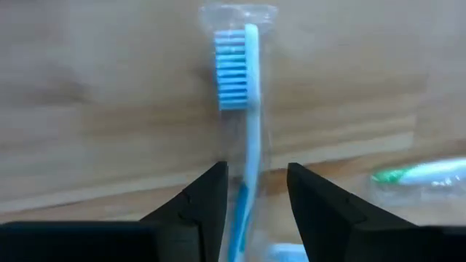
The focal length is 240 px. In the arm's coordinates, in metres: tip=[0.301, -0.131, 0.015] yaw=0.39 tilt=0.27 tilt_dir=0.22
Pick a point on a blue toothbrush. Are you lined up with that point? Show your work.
Blue toothbrush: at (251, 109)
Where the gripper would land: (253, 169)
Gap right in the picture ≈ -0.001 m
Gap up in the picture ≈ 0.031 m
Picture right, in the arm's axes = (cos(yaw), sin(yaw)) = (cos(0.39), sin(0.39)) = (0.925, 0.380)
Picture up, in the arm's axes = (-sin(yaw), cos(yaw)) = (-0.380, 0.925)
Move = gap right × picture right + gap up × picture up = -0.001 × (0.925, 0.380) + 0.031 × (-0.380, 0.925) = (-0.013, 0.028) m
Target = tip + move = (0.301, -0.131) + (-0.013, 0.028) = (0.288, -0.103) m
Length of the move = √((-0.013)² + 0.028²) = 0.031 m
Lined up (within 0.02 m)? 0.031 ≥ 0.02, so no
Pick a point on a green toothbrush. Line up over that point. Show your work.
Green toothbrush: at (422, 172)
Where the gripper would land: (253, 169)
Gap right in the picture ≈ 0.098 m
Gap up in the picture ≈ -0.012 m
Picture right, in the arm's axes = (cos(yaw), sin(yaw)) = (cos(0.39), sin(0.39)) = (0.925, 0.380)
Picture up, in the arm's axes = (-sin(yaw), cos(yaw)) = (-0.380, 0.925)
Move = gap right × picture right + gap up × picture up = 0.098 × (0.925, 0.380) + (-0.012) × (-0.380, 0.925) = (0.095, 0.026) m
Target = tip + move = (0.301, -0.131) + (0.095, 0.026) = (0.396, -0.105) m
Length of the move = √(0.095² + 0.026²) = 0.098 m
Lined up before the move (within 0.02 m)? 0.098 ≥ 0.02, so no
